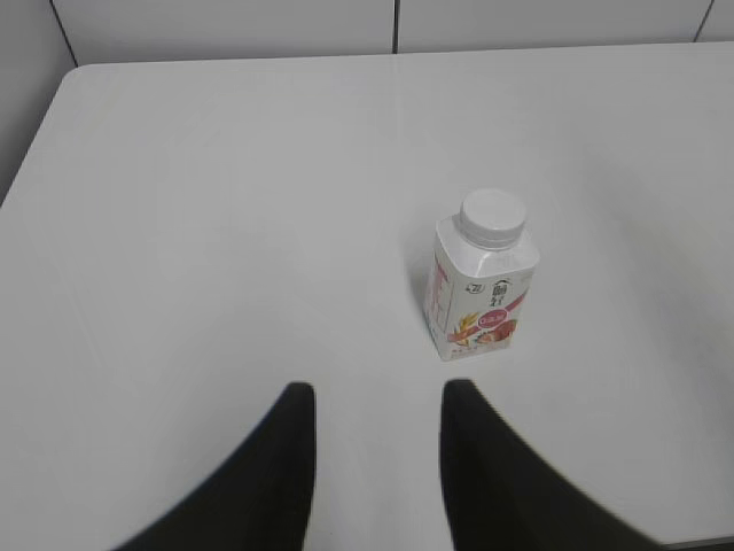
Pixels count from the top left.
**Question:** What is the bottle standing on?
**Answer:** It is standing on a plain white tabletop.

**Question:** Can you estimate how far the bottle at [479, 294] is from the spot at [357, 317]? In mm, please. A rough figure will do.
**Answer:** 105

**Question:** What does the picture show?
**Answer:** A small white bottle with a printed label stands on a white surface, with two dark gripper fingers in the foreground.

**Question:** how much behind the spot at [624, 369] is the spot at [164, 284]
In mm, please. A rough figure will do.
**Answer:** 63

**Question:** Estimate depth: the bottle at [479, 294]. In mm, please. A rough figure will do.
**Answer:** 347

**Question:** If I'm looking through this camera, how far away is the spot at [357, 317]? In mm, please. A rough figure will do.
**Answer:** 415

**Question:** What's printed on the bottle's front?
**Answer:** Dark characters, a pink oval, and grain and fruit pictures

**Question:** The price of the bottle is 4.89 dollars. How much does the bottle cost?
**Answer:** The bottle costs 4.89 dollars.

